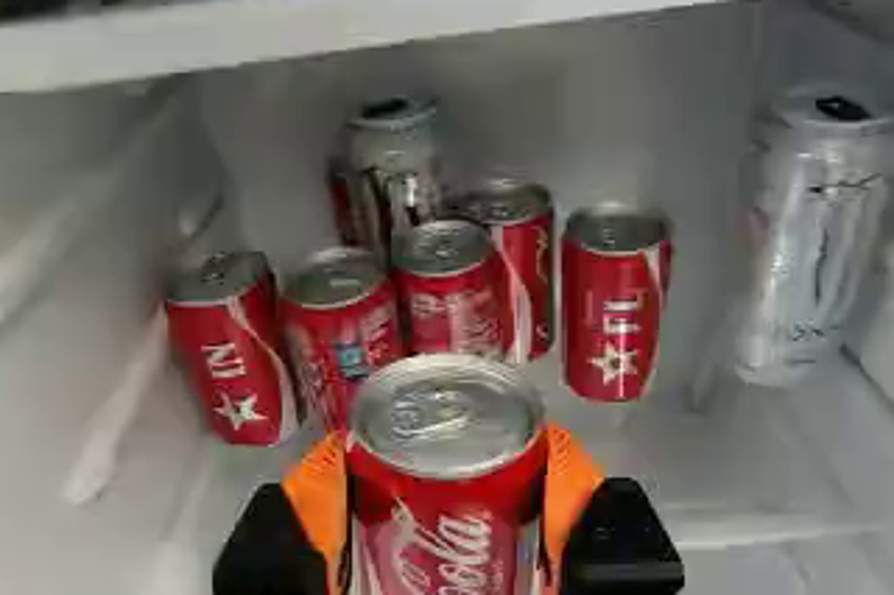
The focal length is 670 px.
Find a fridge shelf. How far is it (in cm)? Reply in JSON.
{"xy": [705, 459], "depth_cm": 53.4}
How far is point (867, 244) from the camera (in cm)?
32.4
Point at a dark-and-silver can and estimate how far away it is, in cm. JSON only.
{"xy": [389, 160], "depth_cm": 36.3}
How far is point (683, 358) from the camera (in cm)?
58.9
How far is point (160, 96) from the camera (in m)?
0.385
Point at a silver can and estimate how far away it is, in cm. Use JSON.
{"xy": [814, 238], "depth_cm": 32.1}
